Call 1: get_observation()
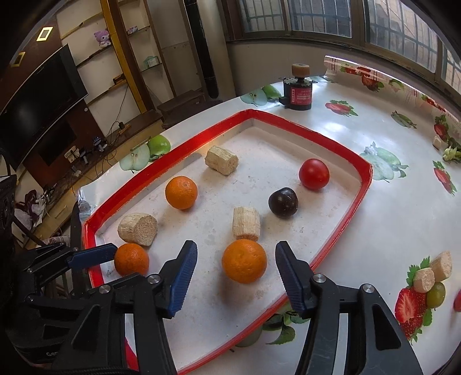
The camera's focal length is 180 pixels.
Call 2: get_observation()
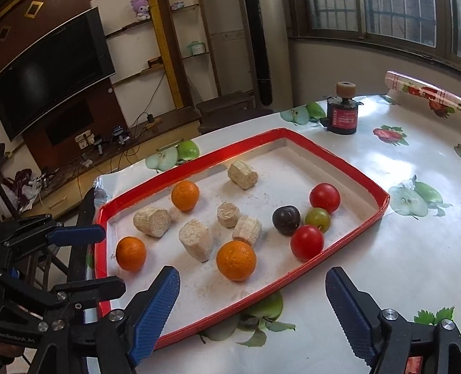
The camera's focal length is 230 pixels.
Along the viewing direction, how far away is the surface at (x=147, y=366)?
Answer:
~13.6 cm
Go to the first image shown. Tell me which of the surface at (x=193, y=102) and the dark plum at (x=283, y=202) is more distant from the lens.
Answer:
the surface at (x=193, y=102)
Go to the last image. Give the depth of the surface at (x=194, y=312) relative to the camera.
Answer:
~17.0 cm
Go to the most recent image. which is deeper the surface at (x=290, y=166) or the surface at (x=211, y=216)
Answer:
the surface at (x=290, y=166)
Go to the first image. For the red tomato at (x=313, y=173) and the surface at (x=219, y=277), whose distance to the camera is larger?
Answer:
the red tomato at (x=313, y=173)
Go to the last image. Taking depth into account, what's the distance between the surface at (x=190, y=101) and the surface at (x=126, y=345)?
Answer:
~212.7 cm
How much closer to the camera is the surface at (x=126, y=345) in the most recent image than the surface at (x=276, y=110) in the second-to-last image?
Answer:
24.5 cm
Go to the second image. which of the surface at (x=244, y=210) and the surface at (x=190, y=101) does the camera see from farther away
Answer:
the surface at (x=190, y=101)
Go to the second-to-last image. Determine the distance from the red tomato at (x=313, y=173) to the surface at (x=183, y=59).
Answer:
~211.9 cm
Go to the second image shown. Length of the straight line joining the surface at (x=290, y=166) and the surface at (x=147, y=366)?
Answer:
~28.7 cm
